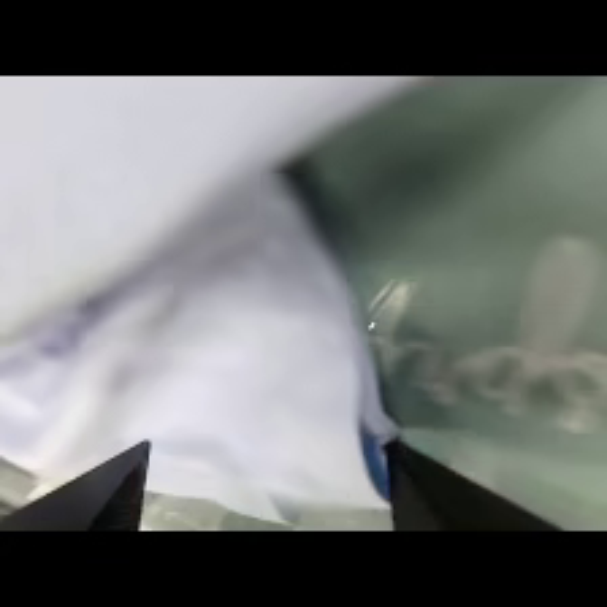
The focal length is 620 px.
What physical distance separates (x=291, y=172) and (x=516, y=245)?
0.177ft

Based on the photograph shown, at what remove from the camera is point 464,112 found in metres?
0.117

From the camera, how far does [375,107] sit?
0.415 feet

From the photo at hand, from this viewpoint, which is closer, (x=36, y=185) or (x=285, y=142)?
(x=285, y=142)

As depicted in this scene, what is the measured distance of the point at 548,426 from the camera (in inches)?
6.11

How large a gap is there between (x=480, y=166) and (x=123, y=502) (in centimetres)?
12.1

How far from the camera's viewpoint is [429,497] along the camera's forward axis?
0.160 metres

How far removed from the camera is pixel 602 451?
0.151 meters

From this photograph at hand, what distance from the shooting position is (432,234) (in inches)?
5.45

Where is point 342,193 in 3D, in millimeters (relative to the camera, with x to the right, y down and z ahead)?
(18, -33, 145)

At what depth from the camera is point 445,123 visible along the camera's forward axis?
12.1 centimetres

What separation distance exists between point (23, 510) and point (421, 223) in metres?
0.110

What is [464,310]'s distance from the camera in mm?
146

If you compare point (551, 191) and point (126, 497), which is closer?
point (551, 191)

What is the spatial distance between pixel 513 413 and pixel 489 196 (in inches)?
2.40

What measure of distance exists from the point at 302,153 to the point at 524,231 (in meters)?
0.052

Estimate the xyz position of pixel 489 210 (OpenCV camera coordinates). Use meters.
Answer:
(0.046, -0.026, 0.127)

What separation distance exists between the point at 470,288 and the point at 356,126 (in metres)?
0.045

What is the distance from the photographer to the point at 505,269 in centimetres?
13.4

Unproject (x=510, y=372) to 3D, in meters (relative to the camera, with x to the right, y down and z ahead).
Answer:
(0.060, 0.009, 0.151)
